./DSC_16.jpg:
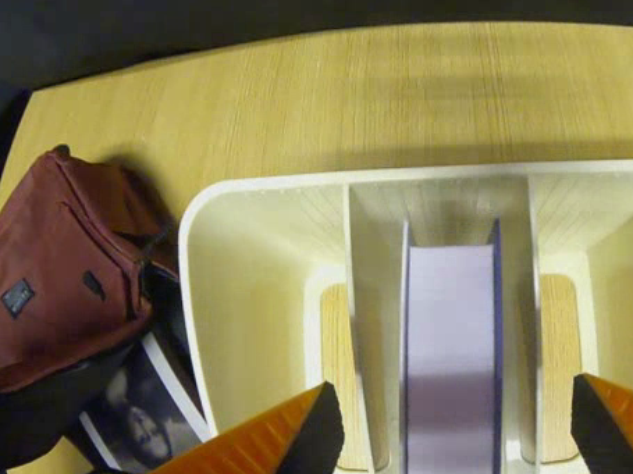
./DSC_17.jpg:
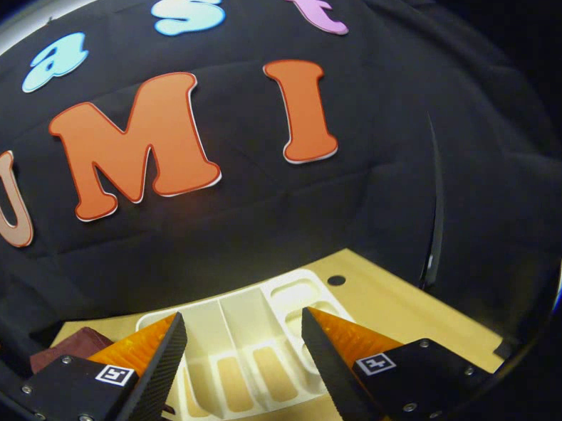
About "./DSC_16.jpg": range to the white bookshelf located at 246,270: 29 cm
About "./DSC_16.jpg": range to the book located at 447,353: 11 cm
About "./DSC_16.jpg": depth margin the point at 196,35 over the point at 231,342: 18 cm
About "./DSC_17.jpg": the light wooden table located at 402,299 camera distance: 51 cm
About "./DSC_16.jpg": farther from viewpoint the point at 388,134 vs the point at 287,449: the point at 388,134
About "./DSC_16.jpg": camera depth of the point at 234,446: 11 cm
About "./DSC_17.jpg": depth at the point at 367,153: 66 cm
